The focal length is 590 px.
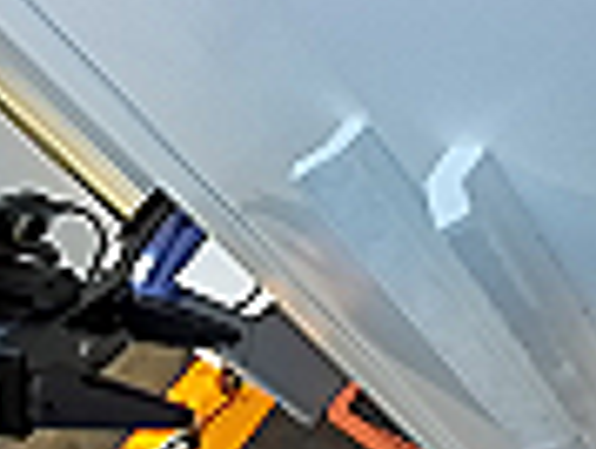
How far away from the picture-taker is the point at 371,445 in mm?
1481

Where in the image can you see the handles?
(465, 291)

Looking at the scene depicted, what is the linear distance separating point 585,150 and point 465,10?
0.043 meters

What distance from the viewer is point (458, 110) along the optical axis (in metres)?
0.156

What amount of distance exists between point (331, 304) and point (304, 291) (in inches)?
1.42

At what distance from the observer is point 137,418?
0.313 m

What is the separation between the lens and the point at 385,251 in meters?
0.233

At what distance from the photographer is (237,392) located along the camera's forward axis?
2.081 meters

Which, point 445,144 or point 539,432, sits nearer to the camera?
point 445,144

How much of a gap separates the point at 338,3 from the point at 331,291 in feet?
0.985

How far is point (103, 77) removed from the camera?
397 mm

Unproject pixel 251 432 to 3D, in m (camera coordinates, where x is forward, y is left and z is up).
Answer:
(1.883, 0.143, -0.659)

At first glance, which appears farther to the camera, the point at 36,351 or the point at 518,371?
the point at 36,351

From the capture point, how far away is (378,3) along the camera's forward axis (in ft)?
0.488

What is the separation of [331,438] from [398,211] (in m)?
1.527

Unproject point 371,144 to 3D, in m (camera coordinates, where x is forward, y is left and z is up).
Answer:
(0.210, -0.027, 0.029)

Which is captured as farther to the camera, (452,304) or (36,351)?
(36,351)

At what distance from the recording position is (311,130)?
0.242m
